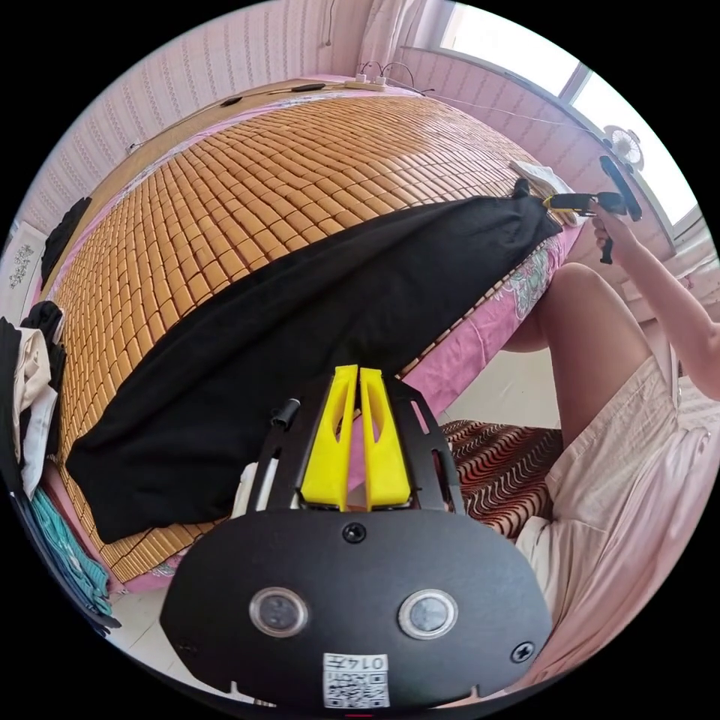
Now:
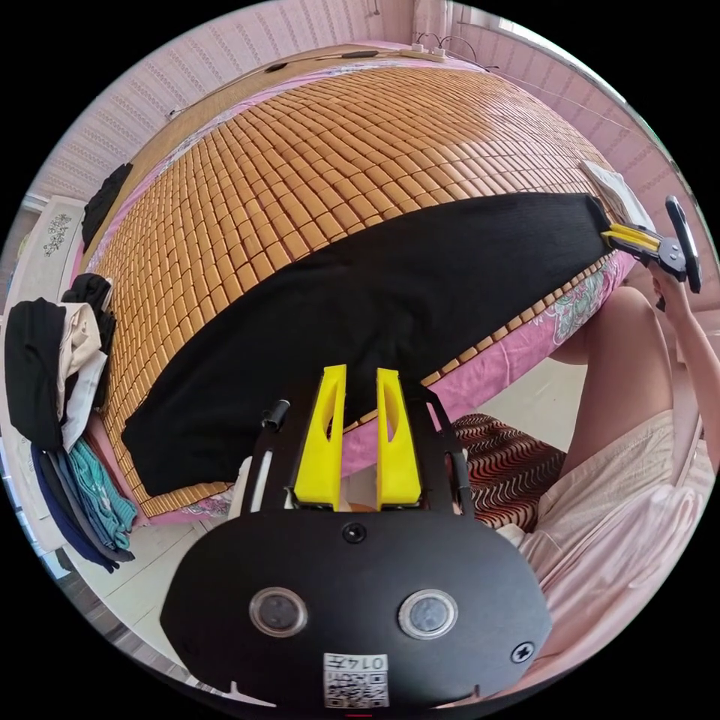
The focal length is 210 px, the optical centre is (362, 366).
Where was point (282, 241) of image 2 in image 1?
[236, 248]
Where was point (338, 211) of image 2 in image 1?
[292, 218]
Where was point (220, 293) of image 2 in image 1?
[169, 307]
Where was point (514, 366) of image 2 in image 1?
[486, 343]
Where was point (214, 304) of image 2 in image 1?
[163, 319]
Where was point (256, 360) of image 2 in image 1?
[209, 371]
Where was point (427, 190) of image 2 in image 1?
[375, 194]
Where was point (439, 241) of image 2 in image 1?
[393, 233]
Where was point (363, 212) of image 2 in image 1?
[316, 216]
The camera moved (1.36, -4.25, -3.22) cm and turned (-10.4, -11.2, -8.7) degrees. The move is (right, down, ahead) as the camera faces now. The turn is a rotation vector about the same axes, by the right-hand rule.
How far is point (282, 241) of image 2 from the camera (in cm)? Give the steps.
Same point in image 1: (236, 248)
Lens distortion: too large to triangulate
Depth by eye ≈ 24.5 cm
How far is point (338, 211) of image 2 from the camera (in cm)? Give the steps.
Same point in image 1: (292, 218)
Lens distortion: too large to triangulate
Depth by eye ≈ 24.0 cm
